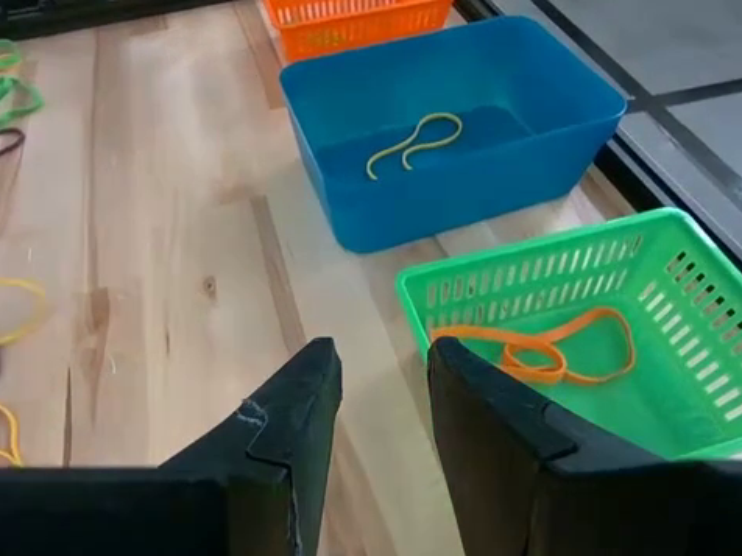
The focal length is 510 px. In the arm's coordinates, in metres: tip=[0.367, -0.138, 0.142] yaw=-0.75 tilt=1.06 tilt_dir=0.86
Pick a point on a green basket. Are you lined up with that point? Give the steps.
Green basket: at (625, 337)
Going straight down, the gripper lands at: (384, 532)
Error right in the picture ≈ 0.131 m
Error up in the picture ≈ 0.090 m
Picture right, in the arm's axes = (cos(yaw), sin(yaw)) = (cos(-0.75), sin(-0.75)) = (0.732, -0.682)
Picture up, in the arm's axes = (-sin(yaw), cos(yaw)) = (0.682, 0.732)
Move = error right × picture right + error up × picture up = 0.131 × (0.732, -0.682) + 0.090 × (0.682, 0.732) = (0.157, -0.023) m
Target = tip + move = (0.367, -0.138) + (0.157, -0.023) = (0.524, -0.161) m
Length of the move = √(0.157² + (-0.023)²) = 0.159 m
Lined up (within 0.02 m)? 0.159 ≥ 0.02, so no
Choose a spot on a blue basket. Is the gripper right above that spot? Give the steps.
Blue basket: at (452, 126)
Going straight down, the gripper lands at: (384, 532)
Error right in the picture ≈ 0.065 m
Error up in the picture ≈ 0.278 m
Picture right, in the arm's axes = (cos(yaw), sin(yaw)) = (cos(-0.75), sin(-0.75)) = (0.732, -0.682)
Picture up, in the arm's axes = (-sin(yaw), cos(yaw)) = (0.682, 0.732)
Move = error right × picture right + error up × picture up = 0.065 × (0.732, -0.682) + 0.278 × (0.682, 0.732) = (0.237, 0.159) m
Target = tip + move = (0.367, -0.138) + (0.237, 0.159) = (0.604, 0.021) m
Length of the move = √(0.237² + 0.159²) = 0.285 m
Lined up (within 0.02 m)? 0.285 ≥ 0.02, so no
